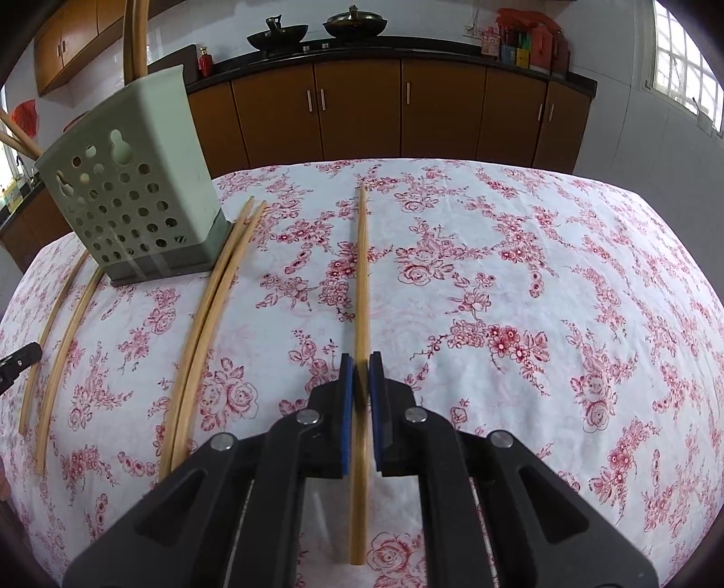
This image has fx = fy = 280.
<question>Please verify whether the lens is less than 10 inches from pixel (584,391). Answer yes or no.</question>
<answer>yes</answer>
<question>What depth would a depth sensor at the camera report for pixel (317,448)? Measure in inches.</question>
<answer>2.8 inches</answer>
<question>Okay, pixel (502,211) versus pixel (457,280): which one's closer to the camera?</question>
<answer>pixel (457,280)</answer>
<question>What's the depth of pixel (521,144) in this frame? Measure in inches.</question>
<answer>44.9 inches</answer>
<question>distance pixel (457,280) and pixel (476,460)
Measure in inches.</question>
<answer>4.5 inches</answer>
<question>Find the real distance, not the image one, between pixel (502,211) and pixel (584,391). Measure in inches.</question>
<answer>6.5 inches</answer>
